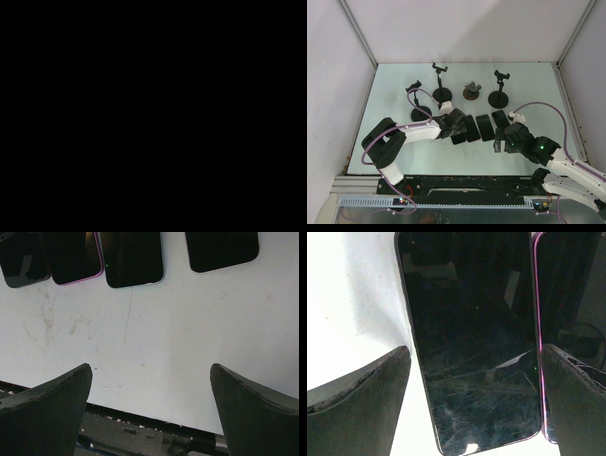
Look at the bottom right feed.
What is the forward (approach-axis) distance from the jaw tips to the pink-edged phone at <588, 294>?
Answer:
0.031 metres.
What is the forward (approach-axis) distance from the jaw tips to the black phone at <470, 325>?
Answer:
0.012 metres.
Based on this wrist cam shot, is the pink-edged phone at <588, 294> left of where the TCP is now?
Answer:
No.
